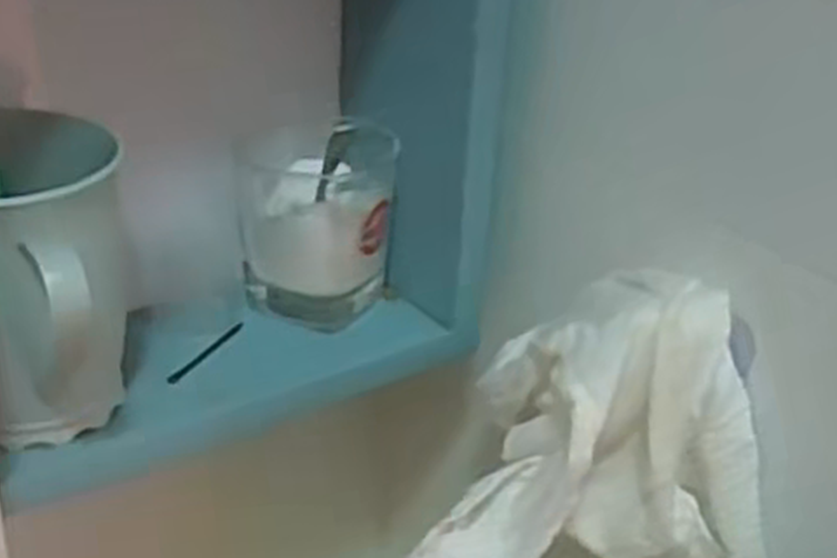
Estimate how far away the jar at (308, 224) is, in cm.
48.5
